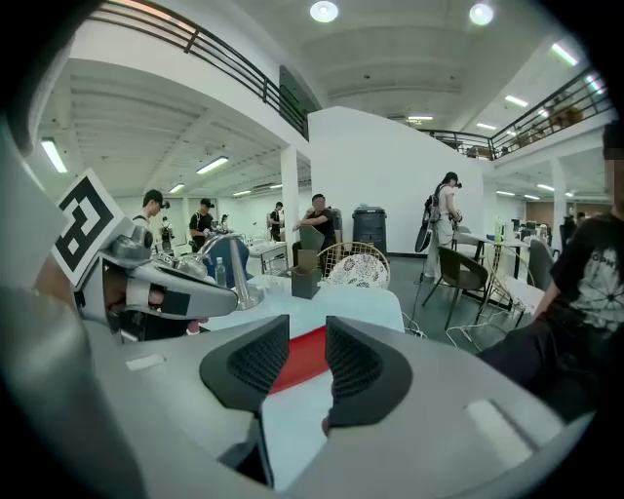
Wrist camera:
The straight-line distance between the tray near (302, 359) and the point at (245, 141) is 345 centimetres.
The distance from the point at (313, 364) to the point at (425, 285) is 210 centimetres.
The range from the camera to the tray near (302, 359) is 26 centimetres.
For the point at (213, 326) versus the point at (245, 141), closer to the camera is the point at (213, 326).
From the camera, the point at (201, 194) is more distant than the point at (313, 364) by 443 centimetres.
